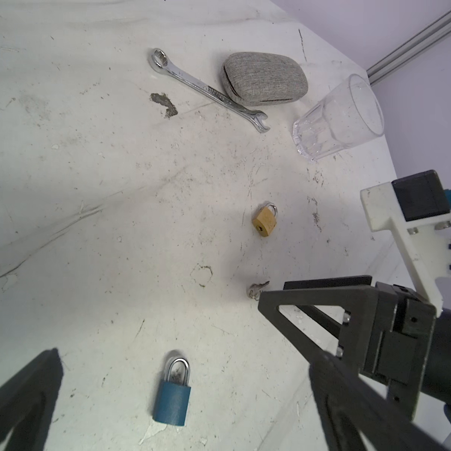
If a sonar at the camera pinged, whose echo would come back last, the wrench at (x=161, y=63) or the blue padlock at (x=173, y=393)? the wrench
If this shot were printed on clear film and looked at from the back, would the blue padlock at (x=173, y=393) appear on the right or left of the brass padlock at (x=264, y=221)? right
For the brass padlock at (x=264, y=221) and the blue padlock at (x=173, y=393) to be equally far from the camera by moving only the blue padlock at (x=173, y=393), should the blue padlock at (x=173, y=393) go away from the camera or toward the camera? away from the camera
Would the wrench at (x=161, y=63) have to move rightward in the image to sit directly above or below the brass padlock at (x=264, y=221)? yes
